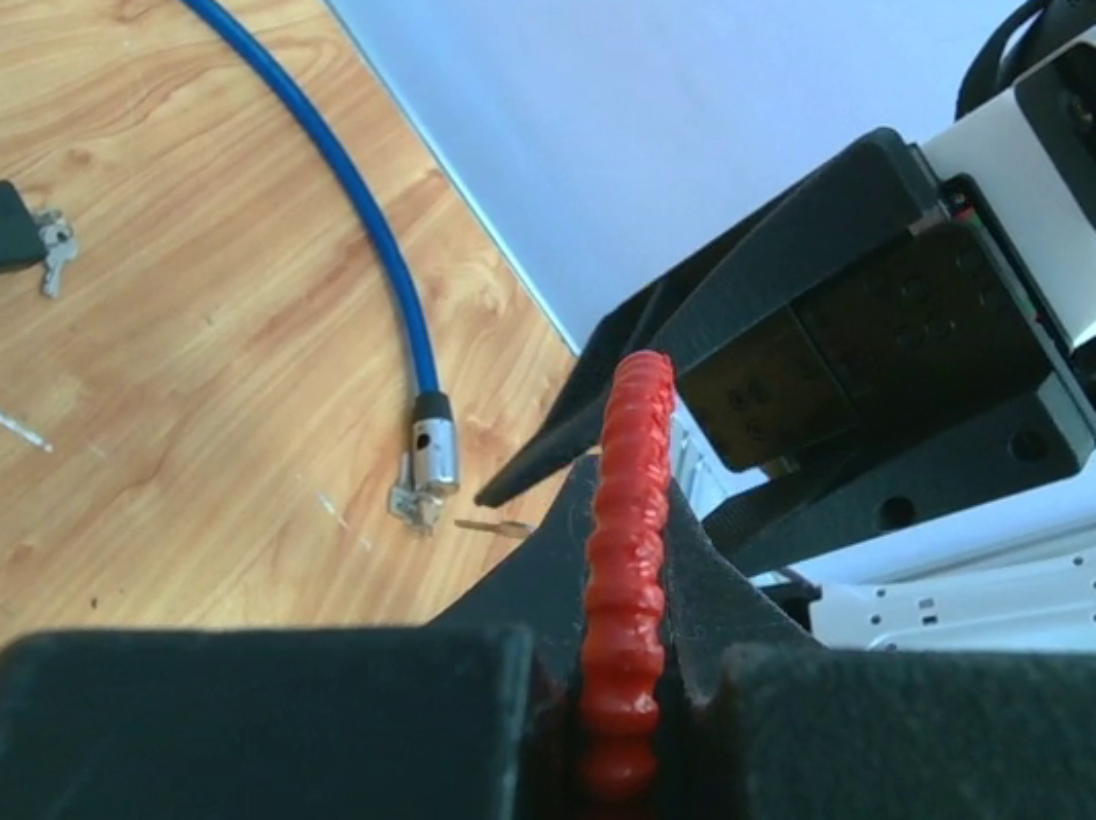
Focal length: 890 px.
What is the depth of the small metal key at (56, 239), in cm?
36.5
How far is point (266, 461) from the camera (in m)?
0.420
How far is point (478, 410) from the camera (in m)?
0.583
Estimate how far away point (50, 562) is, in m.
0.320
